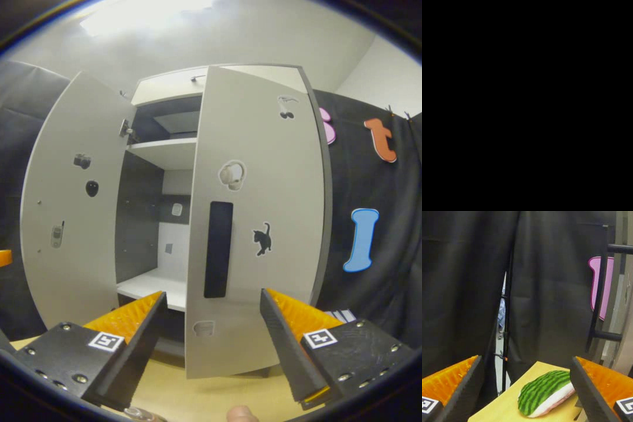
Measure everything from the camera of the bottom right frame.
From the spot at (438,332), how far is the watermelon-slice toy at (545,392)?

Estimated: 40.7 centimetres.

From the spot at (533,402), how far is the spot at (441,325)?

Estimated: 41.6 centimetres.

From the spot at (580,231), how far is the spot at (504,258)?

Estimated: 34.1 centimetres.

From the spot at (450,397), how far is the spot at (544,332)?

Estimated: 81.1 centimetres.

